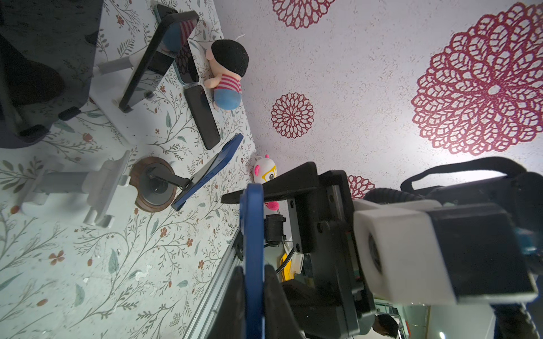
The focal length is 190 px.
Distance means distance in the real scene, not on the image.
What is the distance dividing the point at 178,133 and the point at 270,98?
44.8 cm

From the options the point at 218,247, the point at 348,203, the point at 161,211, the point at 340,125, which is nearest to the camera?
the point at 348,203

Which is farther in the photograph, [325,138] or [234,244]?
[325,138]

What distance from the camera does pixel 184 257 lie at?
1.290ft

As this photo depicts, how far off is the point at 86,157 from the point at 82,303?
0.18 metres

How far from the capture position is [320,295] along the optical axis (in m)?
0.14

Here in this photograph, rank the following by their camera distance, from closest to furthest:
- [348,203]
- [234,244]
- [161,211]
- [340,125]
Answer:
[348,203], [161,211], [234,244], [340,125]

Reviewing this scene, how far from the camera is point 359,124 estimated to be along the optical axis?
691 millimetres

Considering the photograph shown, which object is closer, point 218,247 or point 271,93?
point 218,247

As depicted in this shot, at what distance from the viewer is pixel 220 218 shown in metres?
0.52

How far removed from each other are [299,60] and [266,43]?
0.13 meters

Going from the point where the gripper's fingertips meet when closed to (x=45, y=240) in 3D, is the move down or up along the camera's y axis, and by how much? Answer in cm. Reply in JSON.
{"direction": "down", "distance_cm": 2.7}

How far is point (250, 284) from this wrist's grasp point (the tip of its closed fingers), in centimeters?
2.0

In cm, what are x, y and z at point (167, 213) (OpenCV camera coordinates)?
(-17.0, 8.3, 36.7)

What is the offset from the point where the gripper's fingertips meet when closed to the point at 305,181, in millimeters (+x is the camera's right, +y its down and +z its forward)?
(40, -41, 54)

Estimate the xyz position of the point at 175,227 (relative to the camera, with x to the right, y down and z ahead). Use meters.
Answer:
(-0.160, 0.111, 0.381)

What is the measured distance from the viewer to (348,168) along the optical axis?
77.7cm

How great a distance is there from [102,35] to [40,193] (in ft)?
0.78

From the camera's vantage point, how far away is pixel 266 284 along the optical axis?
74 mm

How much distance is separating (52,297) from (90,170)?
14.2 centimetres

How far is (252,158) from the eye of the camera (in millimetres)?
751

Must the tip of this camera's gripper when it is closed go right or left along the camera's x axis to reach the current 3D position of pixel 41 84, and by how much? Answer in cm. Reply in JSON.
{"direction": "left", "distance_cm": 16.9}

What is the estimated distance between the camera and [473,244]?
66mm

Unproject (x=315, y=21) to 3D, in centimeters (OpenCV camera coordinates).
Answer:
(19.0, -43.2, 59.6)

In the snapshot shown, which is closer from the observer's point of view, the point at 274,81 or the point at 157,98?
the point at 157,98

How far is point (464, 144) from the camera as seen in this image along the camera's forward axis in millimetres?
617

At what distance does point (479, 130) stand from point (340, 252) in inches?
31.41
